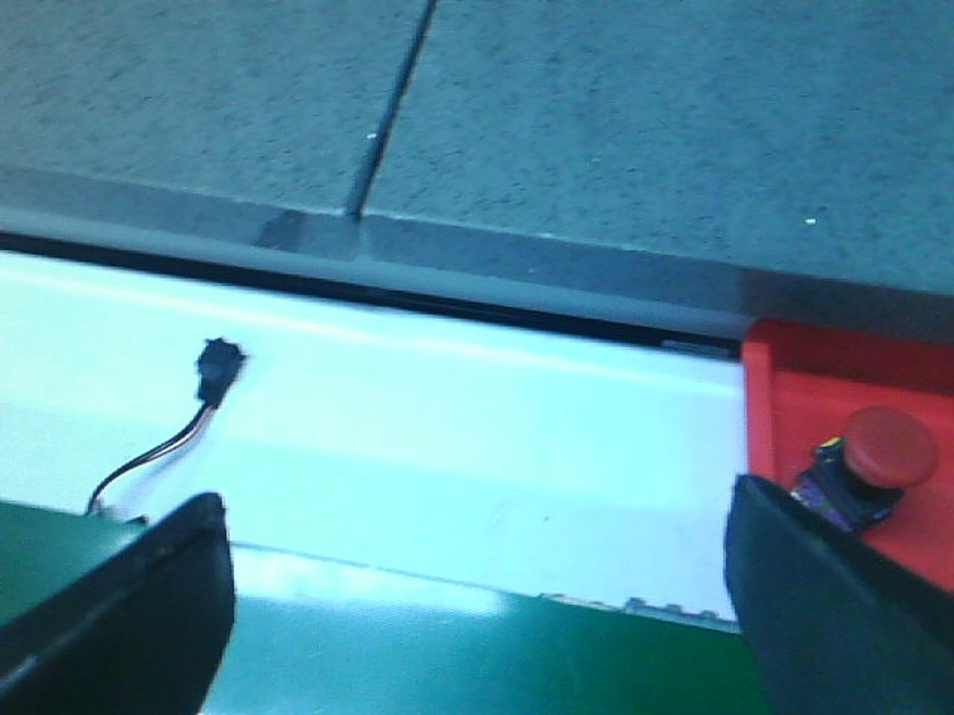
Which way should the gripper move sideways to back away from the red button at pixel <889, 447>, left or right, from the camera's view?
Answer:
Left
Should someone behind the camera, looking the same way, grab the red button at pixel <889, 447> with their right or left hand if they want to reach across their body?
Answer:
Left
